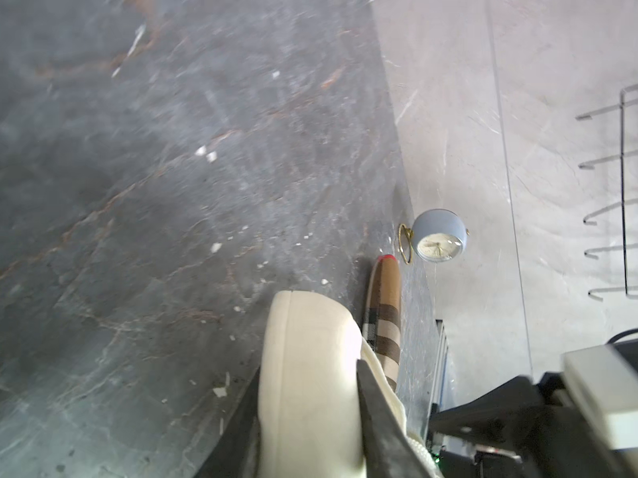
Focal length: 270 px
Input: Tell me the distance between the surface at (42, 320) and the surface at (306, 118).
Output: Approximately 8.9 in
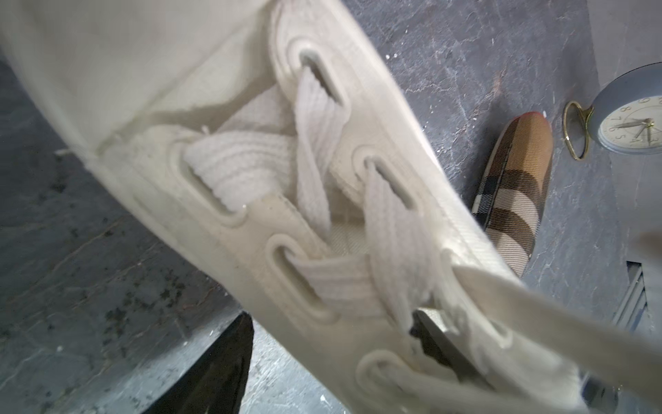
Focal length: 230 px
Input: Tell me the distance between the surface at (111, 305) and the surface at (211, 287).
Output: Approximately 1.4 in
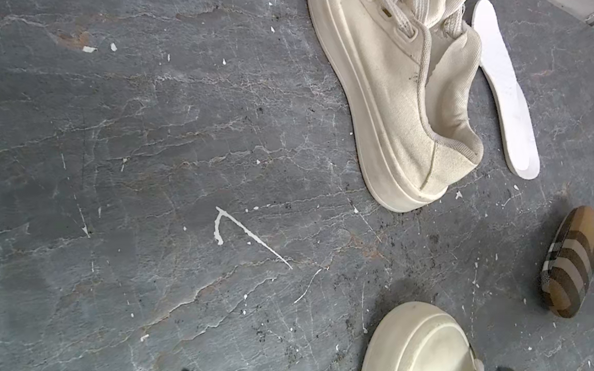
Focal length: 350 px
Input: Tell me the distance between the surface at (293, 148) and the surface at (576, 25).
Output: Approximately 26.8 in
